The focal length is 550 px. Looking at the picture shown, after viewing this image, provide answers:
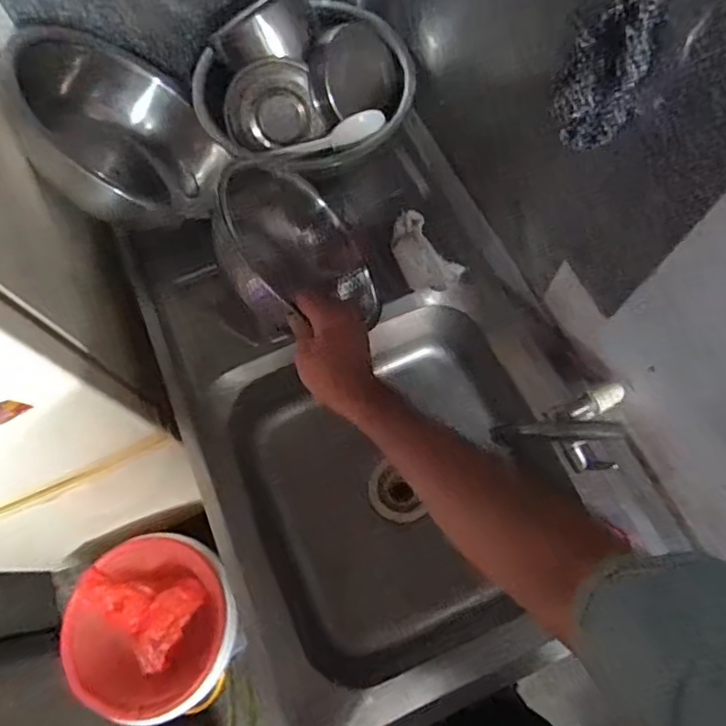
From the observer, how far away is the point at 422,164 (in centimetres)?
90.3

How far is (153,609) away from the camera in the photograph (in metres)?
1.140

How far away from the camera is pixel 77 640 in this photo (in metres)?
1.080

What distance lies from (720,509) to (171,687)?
1.028 metres

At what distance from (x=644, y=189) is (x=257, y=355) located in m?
0.545

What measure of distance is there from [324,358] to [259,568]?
0.348m

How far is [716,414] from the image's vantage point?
0.547m

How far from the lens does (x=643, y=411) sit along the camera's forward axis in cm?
66.7

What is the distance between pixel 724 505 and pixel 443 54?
0.671m

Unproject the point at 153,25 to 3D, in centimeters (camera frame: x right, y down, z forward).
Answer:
(-33.3, -53.8, 84.1)

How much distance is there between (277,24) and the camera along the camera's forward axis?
0.781 metres

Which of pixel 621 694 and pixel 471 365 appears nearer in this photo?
pixel 621 694

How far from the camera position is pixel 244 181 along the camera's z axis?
2.166 feet

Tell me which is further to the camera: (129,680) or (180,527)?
(180,527)

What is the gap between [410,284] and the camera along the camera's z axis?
0.825 meters

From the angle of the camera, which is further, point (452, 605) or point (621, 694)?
point (452, 605)

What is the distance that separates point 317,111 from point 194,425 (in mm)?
500

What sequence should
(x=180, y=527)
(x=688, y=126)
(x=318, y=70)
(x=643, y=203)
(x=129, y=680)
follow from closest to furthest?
(x=688, y=126) < (x=643, y=203) < (x=318, y=70) < (x=129, y=680) < (x=180, y=527)

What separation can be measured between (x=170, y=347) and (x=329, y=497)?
1.127 ft

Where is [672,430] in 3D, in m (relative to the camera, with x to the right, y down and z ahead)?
(0.349, 0.074, 0.632)

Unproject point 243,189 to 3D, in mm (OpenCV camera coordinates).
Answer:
(-148, -215, 665)

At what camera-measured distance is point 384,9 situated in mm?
930

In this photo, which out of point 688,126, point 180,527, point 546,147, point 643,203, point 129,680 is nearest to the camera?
point 688,126
